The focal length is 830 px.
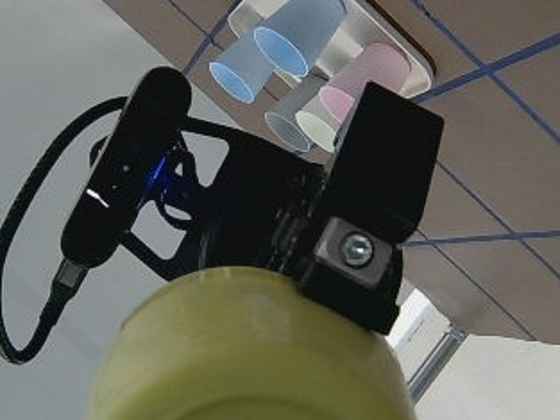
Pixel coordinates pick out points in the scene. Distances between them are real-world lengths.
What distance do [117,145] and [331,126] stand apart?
27.81 inches

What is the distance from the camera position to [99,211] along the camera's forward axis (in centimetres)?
32.7

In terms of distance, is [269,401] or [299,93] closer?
[269,401]

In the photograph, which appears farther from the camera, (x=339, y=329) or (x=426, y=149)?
(x=426, y=149)

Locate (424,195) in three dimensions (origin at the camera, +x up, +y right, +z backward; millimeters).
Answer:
(4, 41, -241)

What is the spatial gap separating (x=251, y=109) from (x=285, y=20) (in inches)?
20.61

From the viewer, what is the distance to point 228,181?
0.309 m

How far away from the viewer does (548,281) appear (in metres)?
1.195

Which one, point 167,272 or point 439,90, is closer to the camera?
point 167,272

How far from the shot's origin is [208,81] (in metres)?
1.450

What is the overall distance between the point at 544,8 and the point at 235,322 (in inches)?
25.79

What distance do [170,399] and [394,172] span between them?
0.129 m

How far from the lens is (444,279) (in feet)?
4.820

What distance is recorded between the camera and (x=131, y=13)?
4.639ft

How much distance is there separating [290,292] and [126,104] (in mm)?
168

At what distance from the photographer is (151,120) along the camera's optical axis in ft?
1.069

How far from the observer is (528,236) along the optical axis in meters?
1.123

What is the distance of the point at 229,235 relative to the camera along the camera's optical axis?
308mm

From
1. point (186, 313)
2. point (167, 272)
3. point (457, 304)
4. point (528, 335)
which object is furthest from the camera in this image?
point (457, 304)

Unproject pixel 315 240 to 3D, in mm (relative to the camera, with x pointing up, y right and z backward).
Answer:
(-8, 10, -234)

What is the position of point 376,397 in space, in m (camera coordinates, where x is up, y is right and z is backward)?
(-0.031, 0.016, -0.142)

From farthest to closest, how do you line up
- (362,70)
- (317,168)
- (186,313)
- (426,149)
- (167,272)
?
(362,70) → (167,272) → (317,168) → (426,149) → (186,313)

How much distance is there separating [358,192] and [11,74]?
2502 millimetres
